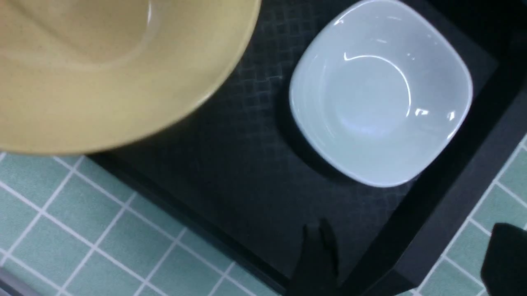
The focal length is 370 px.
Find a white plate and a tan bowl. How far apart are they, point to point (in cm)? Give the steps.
White plate: at (381, 89), depth: about 31.2 cm
Tan bowl: at (114, 64), depth: about 27.9 cm
Offset across the image: about 20.9 cm
Depth offset = 31.2 - 27.9 = 3.3 cm
Distance = sqrt(offset across the image^2 + depth offset^2) = sqrt(20.9^2 + 3.3^2) = 21.2 cm
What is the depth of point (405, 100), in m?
0.313
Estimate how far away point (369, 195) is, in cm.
31.7
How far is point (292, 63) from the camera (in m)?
0.308
